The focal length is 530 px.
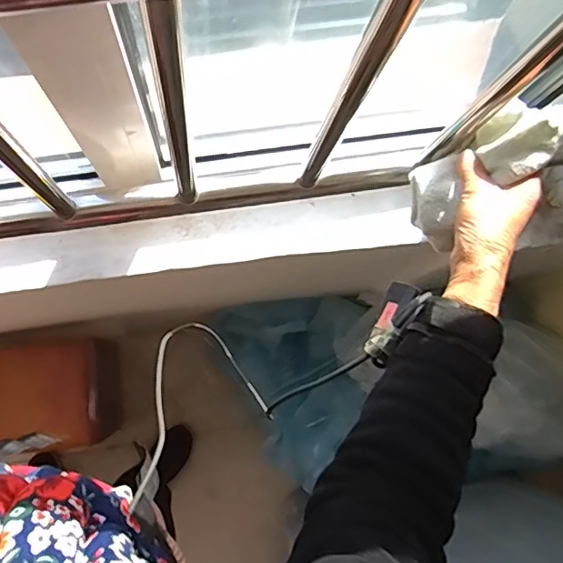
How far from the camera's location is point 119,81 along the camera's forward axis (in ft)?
1.39

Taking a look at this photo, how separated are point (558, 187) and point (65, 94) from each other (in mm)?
660

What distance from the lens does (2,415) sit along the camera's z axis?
3.172 feet

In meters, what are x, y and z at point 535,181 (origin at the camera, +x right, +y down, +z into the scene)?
(0.213, -0.086, 0.468)

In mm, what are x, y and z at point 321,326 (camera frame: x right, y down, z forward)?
(83, 94, 1168)

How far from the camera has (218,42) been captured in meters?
0.59

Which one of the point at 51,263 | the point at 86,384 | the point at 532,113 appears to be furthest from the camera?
the point at 86,384

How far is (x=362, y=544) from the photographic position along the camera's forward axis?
30.5 centimetres

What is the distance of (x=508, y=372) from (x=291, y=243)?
1.864ft

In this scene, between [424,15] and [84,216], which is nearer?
[84,216]

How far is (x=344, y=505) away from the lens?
0.34m

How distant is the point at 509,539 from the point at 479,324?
685mm

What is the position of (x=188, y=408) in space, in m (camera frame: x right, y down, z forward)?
(-0.234, 0.316, 1.336)

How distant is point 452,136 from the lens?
0.51 m

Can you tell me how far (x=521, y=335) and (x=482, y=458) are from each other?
372 mm

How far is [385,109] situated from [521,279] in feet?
2.25

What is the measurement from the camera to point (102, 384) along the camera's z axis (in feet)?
3.67

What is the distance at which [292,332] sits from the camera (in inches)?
45.37

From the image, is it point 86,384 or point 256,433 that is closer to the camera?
point 86,384

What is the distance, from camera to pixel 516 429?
3.630 feet

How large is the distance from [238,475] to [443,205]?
0.91 meters

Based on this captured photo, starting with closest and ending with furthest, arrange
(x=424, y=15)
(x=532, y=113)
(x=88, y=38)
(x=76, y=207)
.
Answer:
(x=88, y=38) → (x=532, y=113) → (x=76, y=207) → (x=424, y=15)

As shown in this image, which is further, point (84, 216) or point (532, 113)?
point (84, 216)
